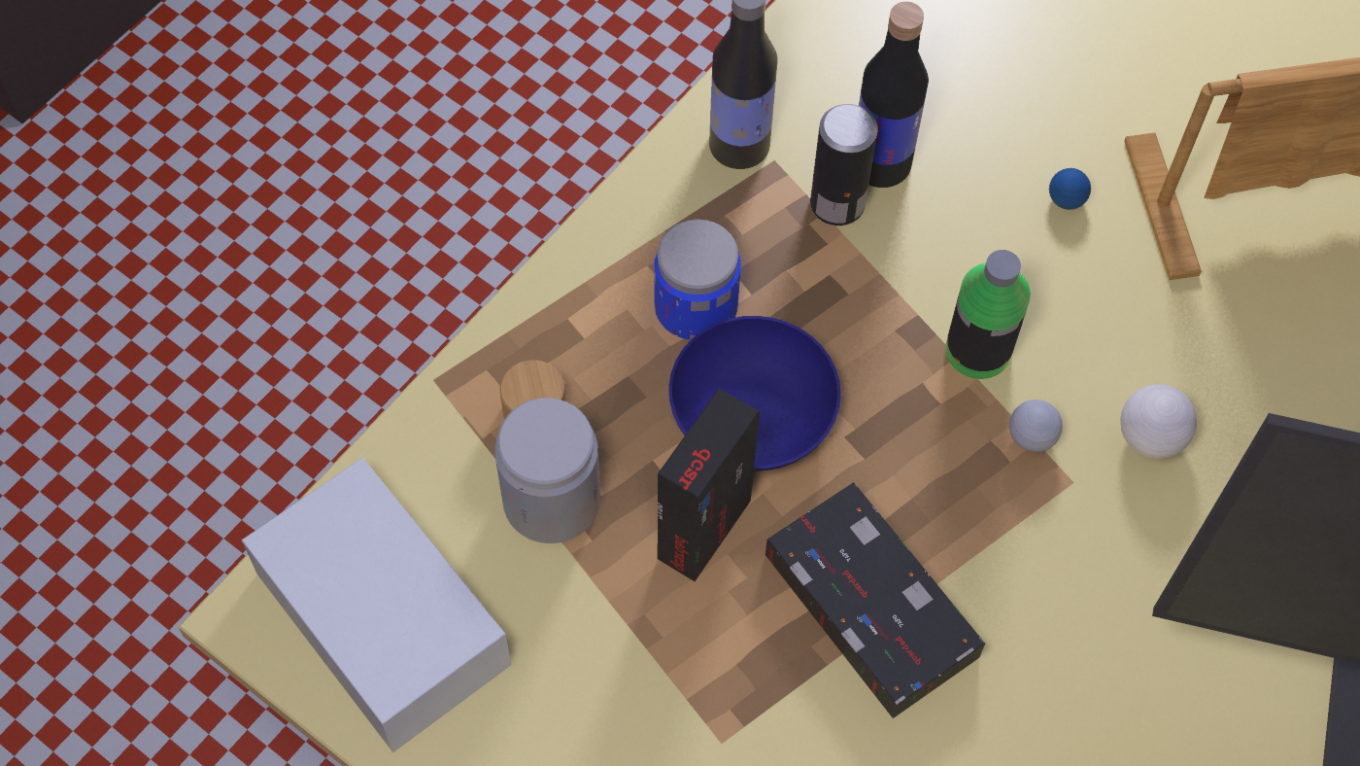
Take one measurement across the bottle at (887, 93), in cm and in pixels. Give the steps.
Physical size ≈ 5.9 cm
Endpoints: (860, 88), (924, 100)
Apparent size = √((924 - 860)² + (100 - 88)²) = 65 px
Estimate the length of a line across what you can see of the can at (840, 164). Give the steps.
Physical size ≈ 5.2 cm
Endpoints: (815, 160), (871, 169)
Apparent size = √((871 - 815)² + (169 - 160)²) = 57 px
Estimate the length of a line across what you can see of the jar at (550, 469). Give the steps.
Physical size ≈ 8.4 cm
Endpoints: (499, 477), (598, 463)
Apparent size = √((598 - 499)² + (477 - 463)²) = 100 px
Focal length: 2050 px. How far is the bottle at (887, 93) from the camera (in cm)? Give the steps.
Distance from the camera = focal length × physical size / apparent size = 2050 × 5.9 / 65 = 186.1 cm
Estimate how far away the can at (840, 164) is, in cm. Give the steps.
Distance from the camera = focal length × physical size / apparent size = 2050 × 5.2 / 57 = 187.0 cm
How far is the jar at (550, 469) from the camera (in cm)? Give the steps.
Distance from the camera = focal length × physical size / apparent size = 2050 × 8.4 / 100 = 172.2 cm
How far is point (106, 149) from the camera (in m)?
2.805
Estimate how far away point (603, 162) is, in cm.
280.4
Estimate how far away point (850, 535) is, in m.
1.778
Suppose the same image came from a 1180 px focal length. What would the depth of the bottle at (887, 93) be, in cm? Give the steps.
Distance from the camera = focal length × physical size / apparent size = 1180 × 5.9 / 65 = 107.1 cm
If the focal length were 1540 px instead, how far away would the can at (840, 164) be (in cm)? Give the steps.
Distance from the camera = focal length × physical size / apparent size = 1540 × 5.2 / 57 = 140.5 cm
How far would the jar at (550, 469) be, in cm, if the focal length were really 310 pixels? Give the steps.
Distance from the camera = focal length × physical size / apparent size = 310 × 8.4 / 100 = 26.0 cm
